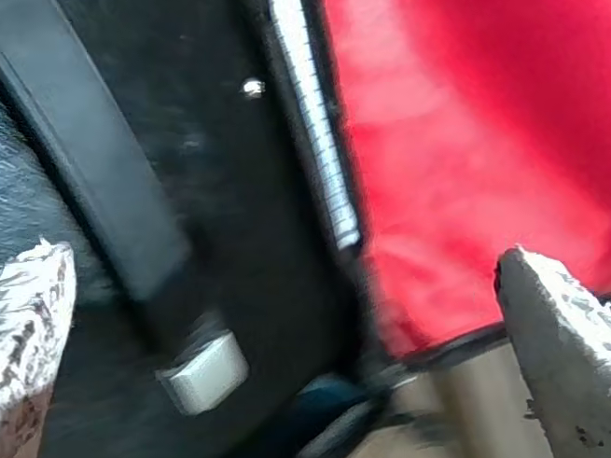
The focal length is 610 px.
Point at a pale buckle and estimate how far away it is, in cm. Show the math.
Position in the image: (203, 375)
Endpoints: (174, 398), (242, 354)
Span in the image = sqrt((242 - 174)**2 + (398 - 354)**2) = 81 px
True span ~ 3.4 cm
Depth = focal length * true span / span in the image = 610 * 3.4 / 81 = 25.6 cm
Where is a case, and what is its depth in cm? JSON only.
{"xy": [217, 177], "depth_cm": 23.5}
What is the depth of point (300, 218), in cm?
26.2
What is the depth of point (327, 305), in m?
0.280
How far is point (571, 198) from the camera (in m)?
0.270
